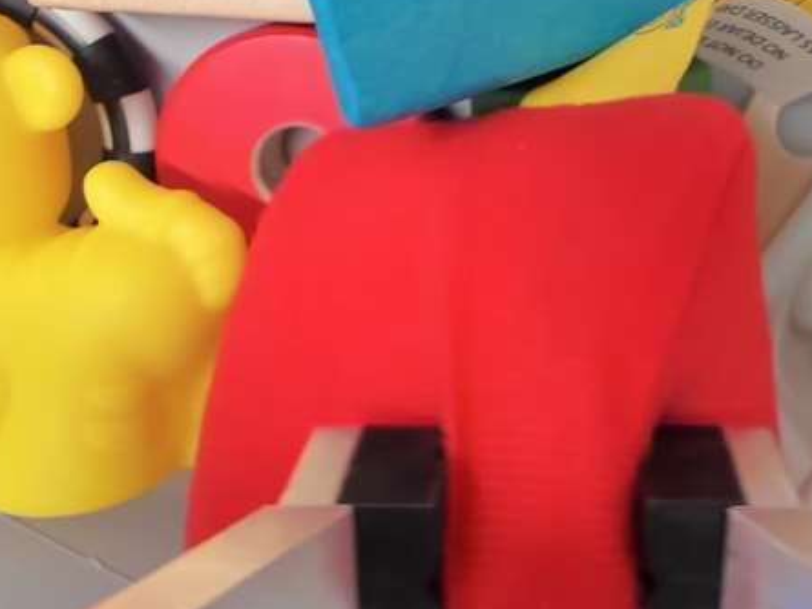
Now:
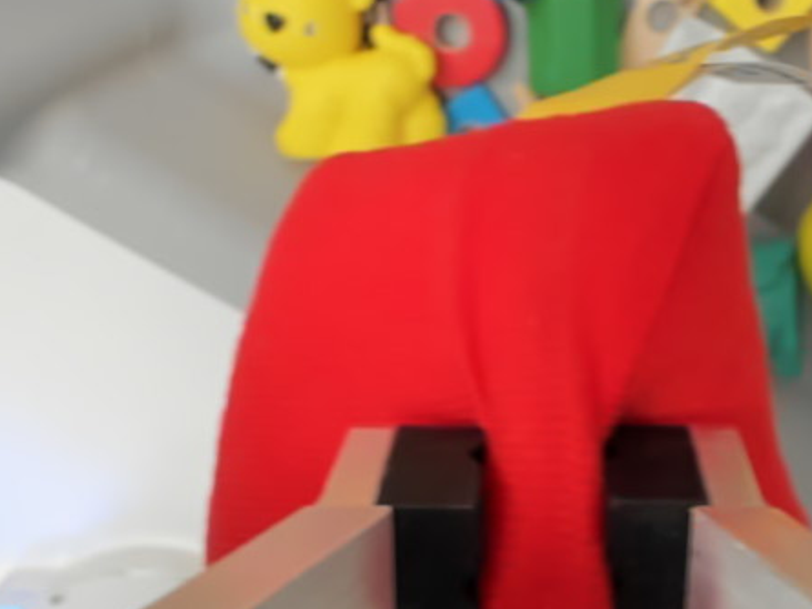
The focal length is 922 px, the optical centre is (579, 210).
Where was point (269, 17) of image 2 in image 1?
out of view
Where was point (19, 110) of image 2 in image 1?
out of view
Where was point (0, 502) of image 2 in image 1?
out of view
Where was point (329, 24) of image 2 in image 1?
out of view
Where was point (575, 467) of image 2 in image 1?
moved
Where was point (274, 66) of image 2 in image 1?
out of view
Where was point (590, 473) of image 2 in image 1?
moved
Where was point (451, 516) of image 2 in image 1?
on the gripper
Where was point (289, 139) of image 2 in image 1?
out of view
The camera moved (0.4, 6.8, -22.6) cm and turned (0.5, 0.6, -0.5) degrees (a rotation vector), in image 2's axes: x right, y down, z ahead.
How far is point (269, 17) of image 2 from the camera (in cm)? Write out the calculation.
Match in image 1: out of view, so can't triangulate
Depth ≈ 35.4 cm
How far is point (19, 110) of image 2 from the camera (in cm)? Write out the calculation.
Match in image 1: out of view, so can't triangulate
Depth ≈ 33.4 cm
